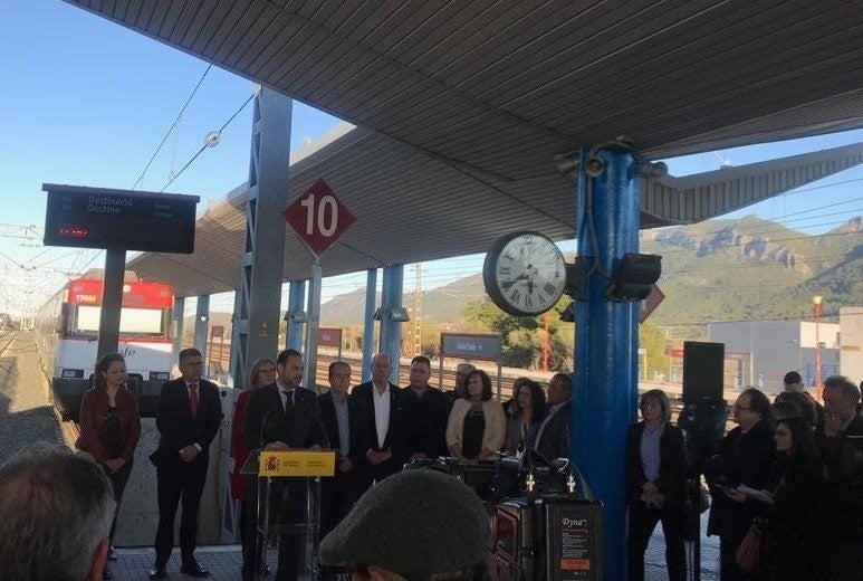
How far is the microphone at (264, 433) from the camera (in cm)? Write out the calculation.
Opposite edges: (268, 413), (264, 449)
Physical size parallel to the image plane ≈ 25.9 cm
Size in pixels = √((268 − 264)² + (449 − 413)²) = 36 px
Focal length ≈ 760 px
Distance = focal length × physical size ÷ size in pixels = 760 × 25.9 ÷ 36 = 546.8 cm
